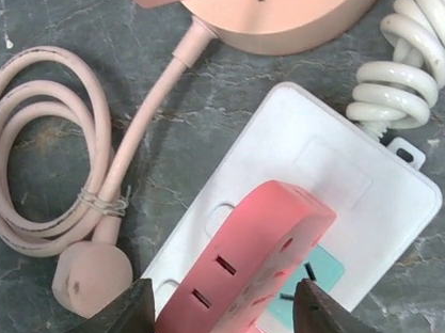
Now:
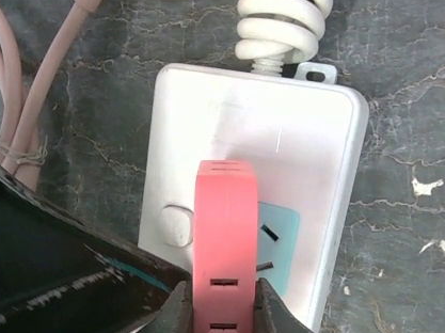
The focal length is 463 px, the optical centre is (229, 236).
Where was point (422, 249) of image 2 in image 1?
out of view
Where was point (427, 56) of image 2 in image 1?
out of view
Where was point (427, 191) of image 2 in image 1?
out of view
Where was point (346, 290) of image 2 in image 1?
out of view
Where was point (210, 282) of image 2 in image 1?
moved
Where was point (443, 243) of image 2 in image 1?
out of view
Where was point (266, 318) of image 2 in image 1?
on the gripper
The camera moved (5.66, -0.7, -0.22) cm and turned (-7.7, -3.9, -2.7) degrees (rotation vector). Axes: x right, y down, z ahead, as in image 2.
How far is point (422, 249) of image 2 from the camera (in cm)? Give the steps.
Match in image 1: out of view, so can't triangulate
Depth ≈ 17.9 cm
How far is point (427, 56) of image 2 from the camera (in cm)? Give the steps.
Match in image 1: out of view, so can't triangulate
Depth ≈ 16.5 cm
